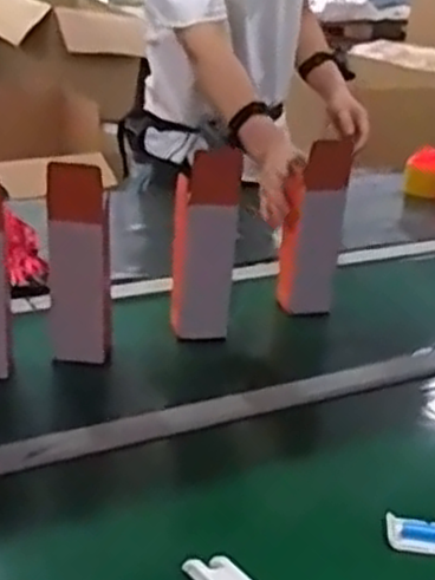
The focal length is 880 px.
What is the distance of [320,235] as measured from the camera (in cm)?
119.7

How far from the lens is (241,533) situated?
100.5 centimetres

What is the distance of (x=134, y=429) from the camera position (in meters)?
0.918

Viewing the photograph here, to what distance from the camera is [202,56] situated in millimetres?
1409

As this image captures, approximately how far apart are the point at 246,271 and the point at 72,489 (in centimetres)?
54.2

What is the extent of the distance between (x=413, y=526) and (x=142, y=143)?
3.564ft

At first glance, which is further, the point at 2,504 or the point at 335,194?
the point at 335,194

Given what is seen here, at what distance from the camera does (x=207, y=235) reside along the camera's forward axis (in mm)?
1076

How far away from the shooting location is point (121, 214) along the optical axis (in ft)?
5.313

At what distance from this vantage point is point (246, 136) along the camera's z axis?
1.299 m

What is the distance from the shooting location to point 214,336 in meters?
1.111

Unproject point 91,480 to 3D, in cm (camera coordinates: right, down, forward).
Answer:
(-12.5, 18.9, 86.9)

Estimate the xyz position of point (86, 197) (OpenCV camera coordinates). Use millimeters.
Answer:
(-142, -99, 972)

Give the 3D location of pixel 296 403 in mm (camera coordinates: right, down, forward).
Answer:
(89, 129, 997)

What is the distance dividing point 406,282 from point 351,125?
14.41 inches

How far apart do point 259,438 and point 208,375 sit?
0.529 feet

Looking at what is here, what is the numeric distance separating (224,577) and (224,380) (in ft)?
1.428

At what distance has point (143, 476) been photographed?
35.22 inches

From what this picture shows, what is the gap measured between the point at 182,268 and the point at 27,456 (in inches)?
13.47
